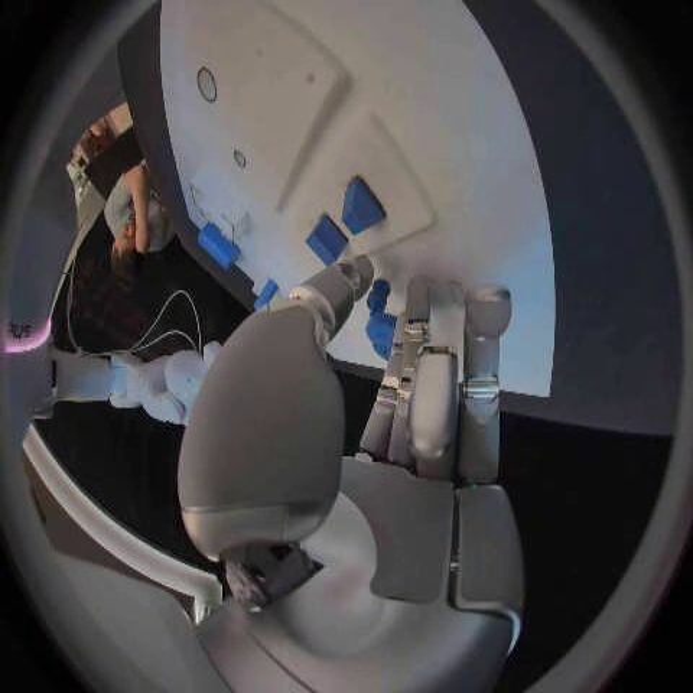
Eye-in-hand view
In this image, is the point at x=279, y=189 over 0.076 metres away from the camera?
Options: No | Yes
Yes
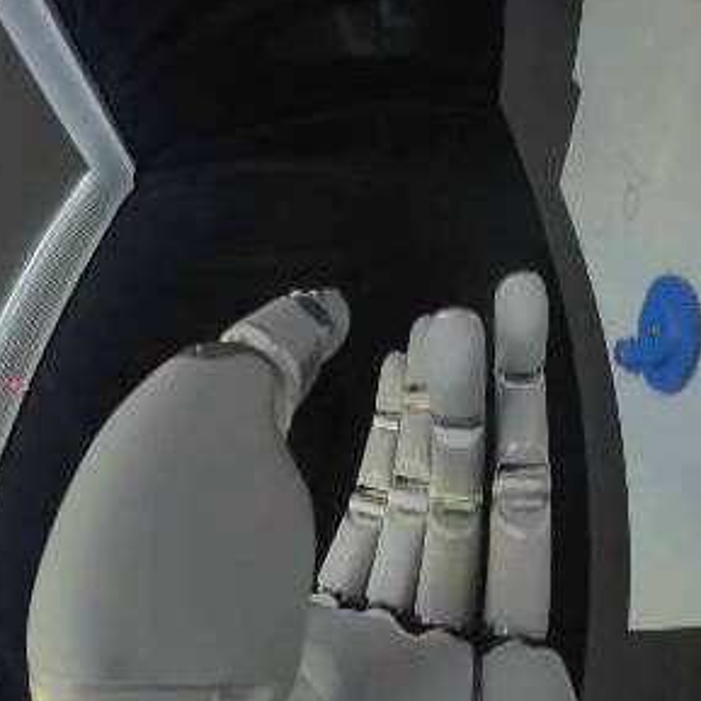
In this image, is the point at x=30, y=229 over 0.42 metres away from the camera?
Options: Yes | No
Yes
